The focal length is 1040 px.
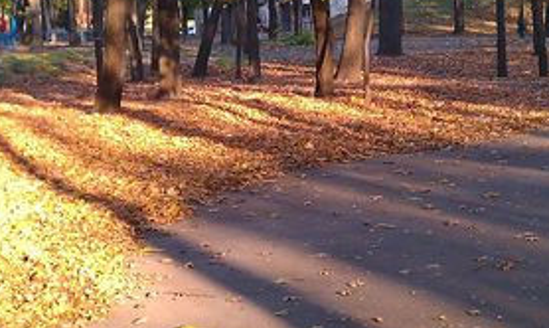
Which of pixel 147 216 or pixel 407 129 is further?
pixel 407 129

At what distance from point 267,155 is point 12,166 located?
3.59m

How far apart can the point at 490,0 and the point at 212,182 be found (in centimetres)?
4646

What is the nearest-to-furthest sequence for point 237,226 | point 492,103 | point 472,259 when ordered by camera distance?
point 472,259 < point 237,226 < point 492,103

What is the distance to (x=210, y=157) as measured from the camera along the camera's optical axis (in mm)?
14049

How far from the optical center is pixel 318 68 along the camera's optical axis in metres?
20.8

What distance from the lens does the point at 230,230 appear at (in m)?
9.96

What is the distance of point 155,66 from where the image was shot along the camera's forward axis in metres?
25.9

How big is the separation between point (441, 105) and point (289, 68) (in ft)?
40.3

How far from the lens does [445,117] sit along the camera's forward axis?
18443 millimetres

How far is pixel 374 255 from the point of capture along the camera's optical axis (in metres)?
8.55

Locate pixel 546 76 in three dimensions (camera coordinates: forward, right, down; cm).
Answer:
(2610, 686, -222)

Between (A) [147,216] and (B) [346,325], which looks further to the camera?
(A) [147,216]

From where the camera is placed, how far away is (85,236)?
9474mm

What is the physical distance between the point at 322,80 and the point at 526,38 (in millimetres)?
25788

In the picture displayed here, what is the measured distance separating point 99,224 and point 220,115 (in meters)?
7.94

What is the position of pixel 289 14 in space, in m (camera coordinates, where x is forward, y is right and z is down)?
(77.27, 1.11, -11.13)

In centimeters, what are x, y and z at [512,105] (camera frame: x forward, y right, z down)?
(2002, 460, -113)

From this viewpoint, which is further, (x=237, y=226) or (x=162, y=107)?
(x=162, y=107)

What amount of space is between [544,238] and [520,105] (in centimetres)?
1153

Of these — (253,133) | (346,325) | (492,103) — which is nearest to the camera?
(346,325)

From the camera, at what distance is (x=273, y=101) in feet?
65.9

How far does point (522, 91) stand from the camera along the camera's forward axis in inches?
883
